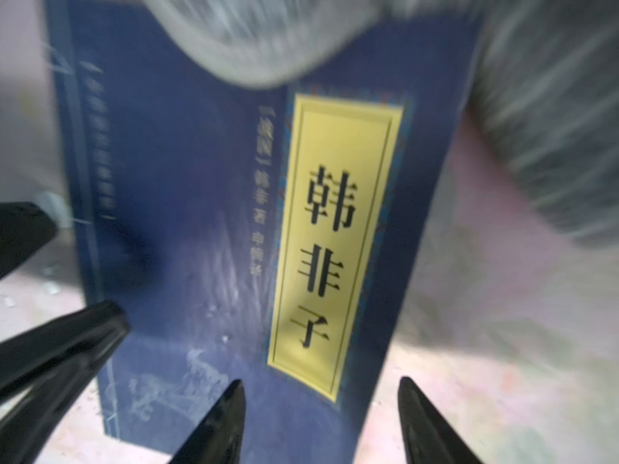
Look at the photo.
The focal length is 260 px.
Q1. Where along the depth axis is the spot at (x=23, y=340), counting from the camera? Measure in mm. Use a full sentence.
A1. The spot at (x=23, y=340) lies at roughly 69 mm from the camera.

Q2. How far off is the spot at (x=5, y=52) from whoever took this picture? Measure in mm. Use a full sentence.
A2. Seen from the camera, the spot at (x=5, y=52) lies at a depth of 96 mm.

Q3. What's the z-distance of the spot at (x=175, y=23) from the camera? Measure in mm. Use a full sentence.
A3. Along the camera's viewing axis, the spot at (x=175, y=23) is 81 mm out.

Q4. Between the spot at (x=129, y=105) and the spot at (x=245, y=346), what's closest to the camera? Use a full sentence.
A4. The nearer to the camera, of the spot at (x=129, y=105) and the spot at (x=245, y=346), is the spot at (x=129, y=105).

